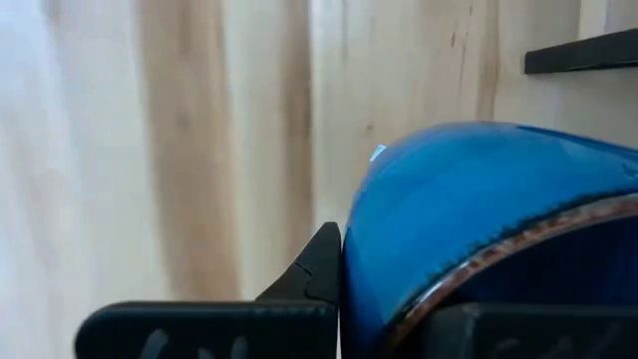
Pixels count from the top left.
the depth at the spot at [186, 266] (mm)? Looks like 184 millimeters.
Find the depth of the blue mug at [478, 208]. Answer in mm. About 64 millimeters.
How distant is the spot at [186, 266] from the spot at [45, 163] (mm)? It comes to 93 millimeters.
How far back from the lens is the spot at [45, 163] (mm)? Approximately 170 millimeters.
What is the depth value of the spot at [61, 240] (mm)? Roughly 179 millimeters from the viewpoint.
